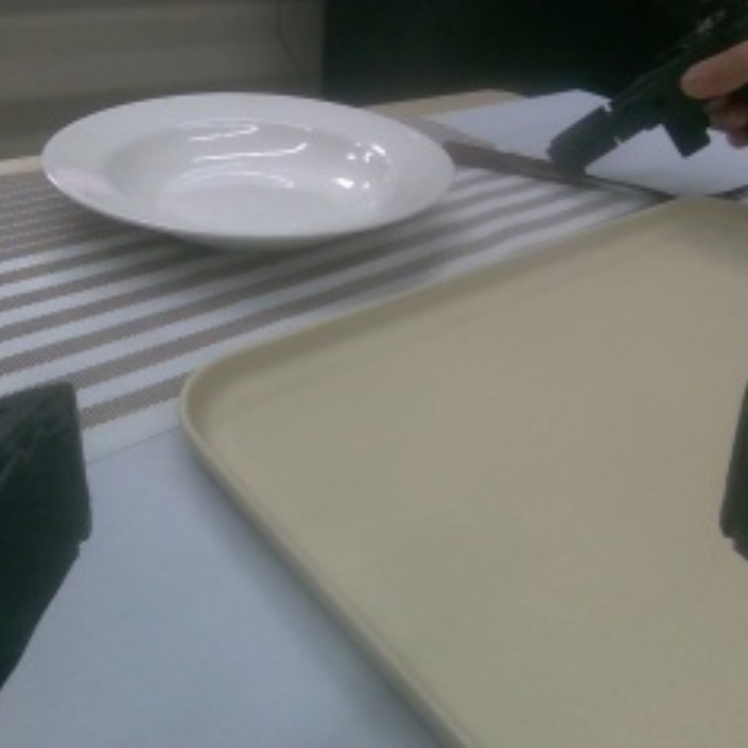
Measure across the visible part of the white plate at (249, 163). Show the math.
Actual size ≈ 20.6 cm
Edges: (42, 171), (453, 171)
Size in the image = 453 - 42 = 411 px
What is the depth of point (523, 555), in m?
0.20
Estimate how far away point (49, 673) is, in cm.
16.4
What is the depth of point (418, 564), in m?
0.19
